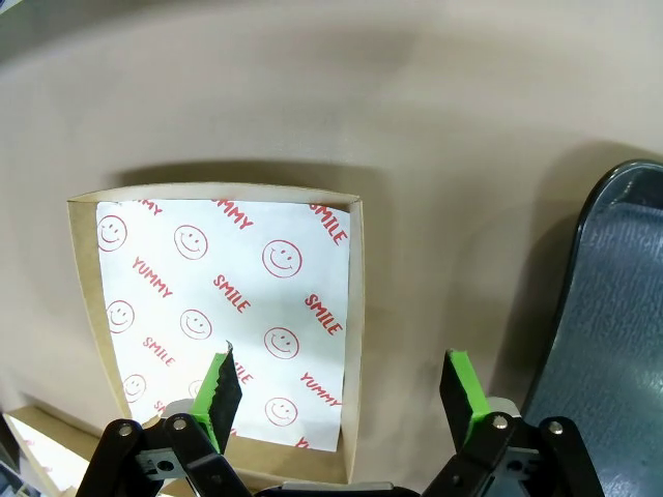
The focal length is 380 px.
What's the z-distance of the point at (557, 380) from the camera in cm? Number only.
16

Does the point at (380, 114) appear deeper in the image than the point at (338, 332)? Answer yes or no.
no

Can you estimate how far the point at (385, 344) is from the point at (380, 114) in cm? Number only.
10

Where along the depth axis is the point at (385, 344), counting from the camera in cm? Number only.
16

